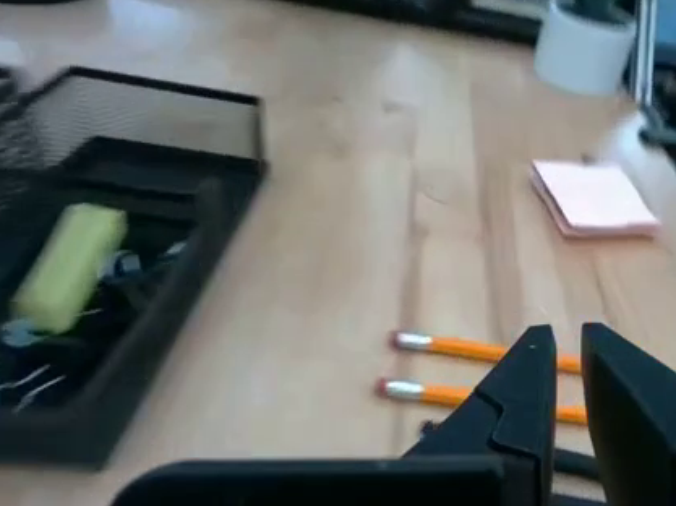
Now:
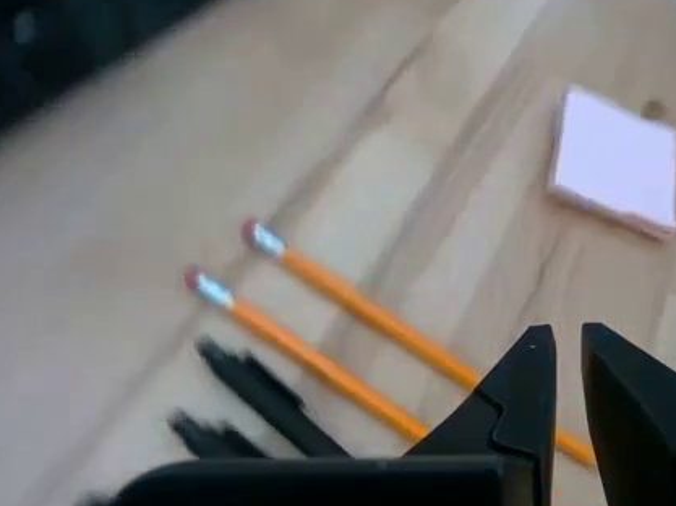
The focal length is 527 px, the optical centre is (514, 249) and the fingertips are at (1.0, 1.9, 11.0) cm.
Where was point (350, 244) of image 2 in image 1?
[464, 320]
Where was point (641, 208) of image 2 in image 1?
[630, 218]
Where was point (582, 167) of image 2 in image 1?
[583, 206]
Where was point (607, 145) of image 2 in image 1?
[584, 185]
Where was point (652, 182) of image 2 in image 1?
[625, 199]
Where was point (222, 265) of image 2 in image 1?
[390, 370]
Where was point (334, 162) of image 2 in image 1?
[415, 274]
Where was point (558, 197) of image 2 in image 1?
[573, 234]
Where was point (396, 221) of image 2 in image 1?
[483, 293]
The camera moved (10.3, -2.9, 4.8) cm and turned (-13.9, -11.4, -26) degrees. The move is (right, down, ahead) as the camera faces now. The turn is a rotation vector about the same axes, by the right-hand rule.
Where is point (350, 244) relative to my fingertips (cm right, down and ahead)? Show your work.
Same point in image 1: (464, 320)
Lens distortion: small
Without the rotation = (464, 320) rotated by (13.9, 11.4, 26) degrees = (569, 190)
Shift in x = 569 - 350 = 219 px
Pixels from centre = 569 - 514 = 55 px
Depth = (focal length × move right - pixels from centre × move ahead) / shift = (527 × 10.3 - 55 × 4.8) / 219 = (5428.1 - 264) / 219 = 5164.1 / 219 = 23.6 cm
Right of the camera = (x - centre x) × depth / focal length = (350 - 514) × 23.6 / 527 = -7.3 cm
Down from the camera = (y - centre y) × depth / focal length = (244 - 249) × 23.6 / 527 = -0.2 cm
From the fingertips = (right, down, depth) - fingertips = (-7.3, -0.2, 23.6) - (1.0, 1.9, 11.0) = (-8.3, -2.1, 12.6) cm
Between the fingers? no
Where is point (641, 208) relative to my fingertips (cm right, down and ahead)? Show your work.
Same point in image 1: (630, 218)
Lens distortion: small
Without the rotation = (630, 218) rotated by (13.9, 11.4, 26) degrees = (782, 169)
Shift in x = 782 - 641 = 141 px
Pixels from centre = 782 - 514 = 268 px
Depth = (focal length × move right - pixels from centre × move ahead) / shift = (527 × 10.3 - 268 × 4.8) / 141 = (5428.1 - 1286.4) / 141 = 4141.7 / 141 = 29.4 cm
Right of the camera = (x - centre x) × depth / focal length = (641 - 514) × 29.4 / 527 = 7.1 cm
Down from the camera = (y - centre y) × depth / focal length = (208 - 249) × 29.4 / 527 = -2.3 cm
From the fingertips = (right, down, depth) - fingertips = (7.1, -2.3, 29.4) - (1.0, 1.9, 11.0) = (6.1, -4.2, 18.4) cm
Between the fingers? no
